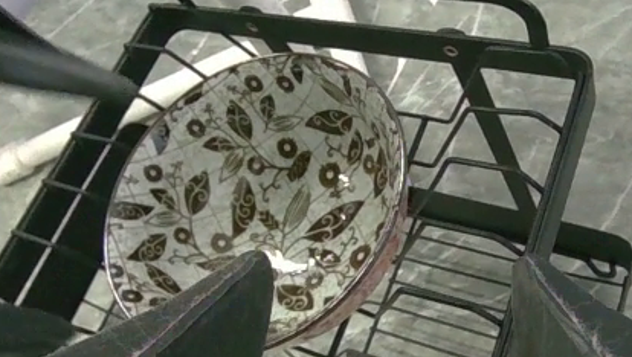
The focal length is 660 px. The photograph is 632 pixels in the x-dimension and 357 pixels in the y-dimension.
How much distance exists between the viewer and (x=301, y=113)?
0.912 ft

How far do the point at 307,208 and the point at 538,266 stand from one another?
16.8cm

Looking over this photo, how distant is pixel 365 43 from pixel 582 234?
7.81 inches

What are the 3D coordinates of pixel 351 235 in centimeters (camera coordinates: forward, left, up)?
(26.7, -1.5, -2.3)

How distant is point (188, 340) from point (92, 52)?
71.0 centimetres

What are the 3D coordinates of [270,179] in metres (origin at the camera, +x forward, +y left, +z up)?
(0.291, 0.018, 0.000)

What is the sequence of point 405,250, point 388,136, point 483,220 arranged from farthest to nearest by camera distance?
point 405,250
point 483,220
point 388,136

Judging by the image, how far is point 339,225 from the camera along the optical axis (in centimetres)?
27.3

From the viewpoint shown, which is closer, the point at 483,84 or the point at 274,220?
the point at 483,84

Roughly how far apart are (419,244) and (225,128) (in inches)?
9.19

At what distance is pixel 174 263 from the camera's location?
0.273 meters

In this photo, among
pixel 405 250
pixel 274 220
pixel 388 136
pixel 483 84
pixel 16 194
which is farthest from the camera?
pixel 16 194

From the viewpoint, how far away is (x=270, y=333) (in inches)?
9.94

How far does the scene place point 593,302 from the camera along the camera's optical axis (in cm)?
10.2

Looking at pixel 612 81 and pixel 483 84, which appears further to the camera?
pixel 612 81

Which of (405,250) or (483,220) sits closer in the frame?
(483,220)

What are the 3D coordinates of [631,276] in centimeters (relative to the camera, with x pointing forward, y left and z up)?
(38.9, -19.6, -6.2)

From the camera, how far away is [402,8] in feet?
1.979

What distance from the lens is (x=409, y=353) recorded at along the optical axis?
0.449m

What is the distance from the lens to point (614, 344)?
0.084m

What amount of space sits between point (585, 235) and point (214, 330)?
323 mm

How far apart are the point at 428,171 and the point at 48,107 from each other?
0.434 m

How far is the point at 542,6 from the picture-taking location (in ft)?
1.769
